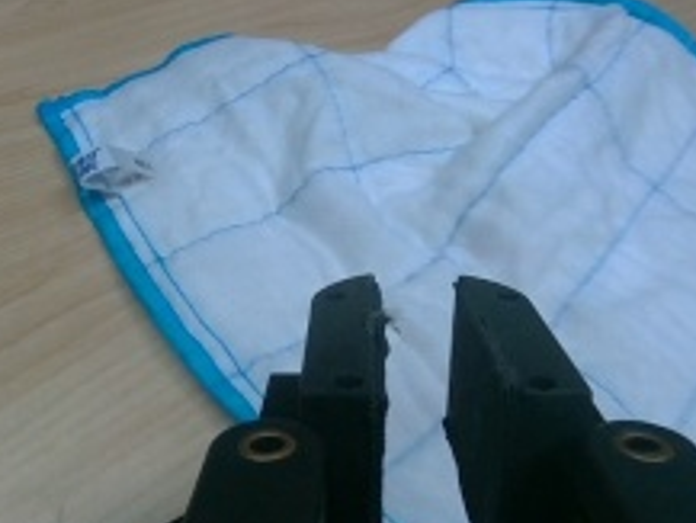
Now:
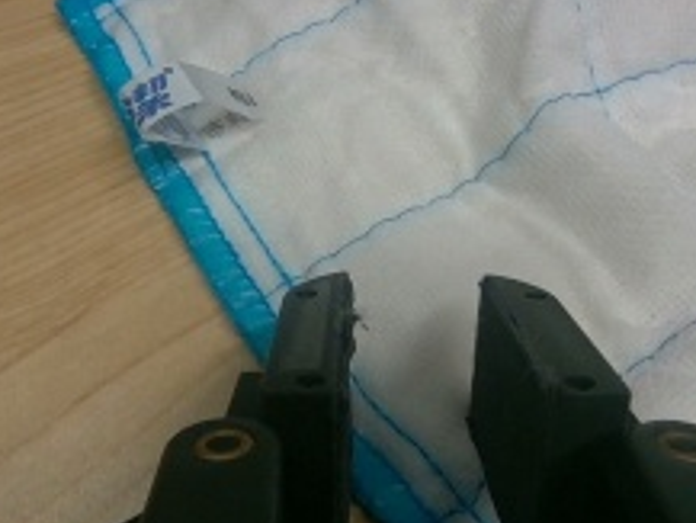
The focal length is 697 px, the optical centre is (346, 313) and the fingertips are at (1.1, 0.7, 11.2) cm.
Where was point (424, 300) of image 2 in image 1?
[235, 276]
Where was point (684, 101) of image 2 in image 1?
[407, 175]
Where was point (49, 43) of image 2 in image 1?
[30, 132]
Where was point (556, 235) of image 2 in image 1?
[315, 245]
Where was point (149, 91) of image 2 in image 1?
[86, 160]
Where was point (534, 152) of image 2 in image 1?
[312, 196]
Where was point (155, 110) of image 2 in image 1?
[89, 170]
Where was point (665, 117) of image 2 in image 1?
[393, 183]
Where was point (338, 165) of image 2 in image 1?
[195, 201]
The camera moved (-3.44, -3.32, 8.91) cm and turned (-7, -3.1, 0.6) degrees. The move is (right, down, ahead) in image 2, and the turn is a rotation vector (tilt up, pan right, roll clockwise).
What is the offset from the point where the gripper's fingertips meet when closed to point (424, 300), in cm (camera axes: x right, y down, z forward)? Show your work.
In image 1: (235, 276)
Lens distortion: small
Corrected for the turn = (235, 276) rotated by (7, 3.1, -0.6) degrees = (271, 191)
Shift in x = 271 - 424 = -153 px
Pixels from centre = 271 - 346 = -75 px
Depth = (focal length * move right - pixels from centre * move ahead) / shift = (697 * (-3.44) - (-75) * 8.91) / (-153) = (-2397.68 - (-668.25)) / (-153) = -1729.43 / (-153) = 11.3 cm
Right of the camera = (x - centre x) * depth / focal length = (424 - 346) * 11.3 / 697 = 1.3 cm
Down from the camera = (y - centre y) * depth / focal length = (300 - 313) * 11.3 / 697 = -0.2 cm
Offset = (right, down, depth) - fingertips = (1.3, -0.2, 11.3) - (1.1, 0.7, 11.2) = (0.2, -0.9, 0.1) cm
If I closed now, would that point be between the fingertips? yes
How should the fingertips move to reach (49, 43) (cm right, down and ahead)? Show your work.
In image 1: (30, 132)
Lens distortion: small, but the point shifts too little to triangulate reliably
Estimated depth: about 15.2 cm
Right of the camera = (x - centre x) * depth / focal length = (49 - 346) * 15.2 / 697 = -6.5 cm
Down from the camera = (y - centre y) * depth / focal length = (43 - 313) * 15.2 / 697 = -5.9 cm
Offset = (right, down, depth) - fingertips = (-6.5, -5.9, 15.2) - (1.1, 0.7, 11.2) = (-7.6, -6.6, 4.0) cm
If I closed now, would that point be between the fingertips? no
